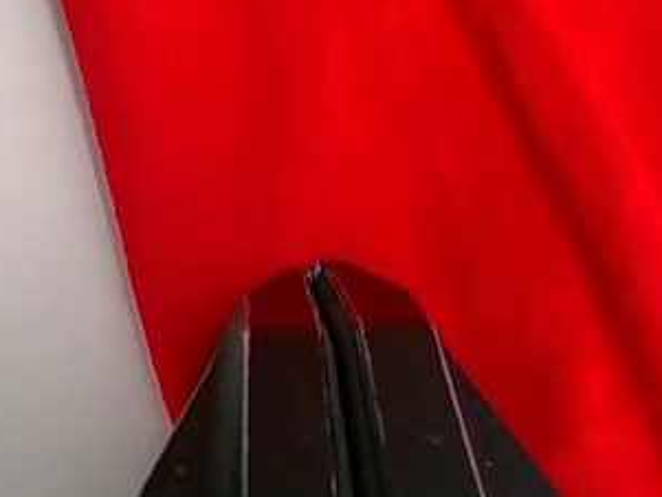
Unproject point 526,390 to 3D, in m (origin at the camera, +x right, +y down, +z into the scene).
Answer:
(0.021, 0.015, 0.095)

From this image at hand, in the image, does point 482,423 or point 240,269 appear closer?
point 482,423

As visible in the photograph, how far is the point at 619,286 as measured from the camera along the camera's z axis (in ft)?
0.319

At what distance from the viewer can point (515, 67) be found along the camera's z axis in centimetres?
10.4

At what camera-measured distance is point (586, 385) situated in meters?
0.095

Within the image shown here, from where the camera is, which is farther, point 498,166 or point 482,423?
point 498,166

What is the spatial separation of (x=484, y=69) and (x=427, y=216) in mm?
20

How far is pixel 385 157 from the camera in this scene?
0.333ft

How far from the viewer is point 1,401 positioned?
0.099m

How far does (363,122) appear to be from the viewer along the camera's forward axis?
0.335 feet

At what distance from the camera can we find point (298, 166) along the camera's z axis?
101mm

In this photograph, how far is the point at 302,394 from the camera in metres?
0.071

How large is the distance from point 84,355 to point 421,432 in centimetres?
4.8

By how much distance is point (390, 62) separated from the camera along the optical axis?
104mm

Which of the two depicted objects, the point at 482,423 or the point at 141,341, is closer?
the point at 482,423

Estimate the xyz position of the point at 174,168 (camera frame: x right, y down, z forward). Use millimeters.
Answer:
(-19, -10, 101)

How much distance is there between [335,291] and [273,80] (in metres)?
0.029

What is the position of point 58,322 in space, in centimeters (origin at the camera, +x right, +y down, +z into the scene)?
(-3.2, 0.9, 10.0)

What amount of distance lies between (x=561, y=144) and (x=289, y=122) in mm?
32

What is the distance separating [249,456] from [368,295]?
0.085 ft

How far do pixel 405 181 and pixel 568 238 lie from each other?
0.019 metres
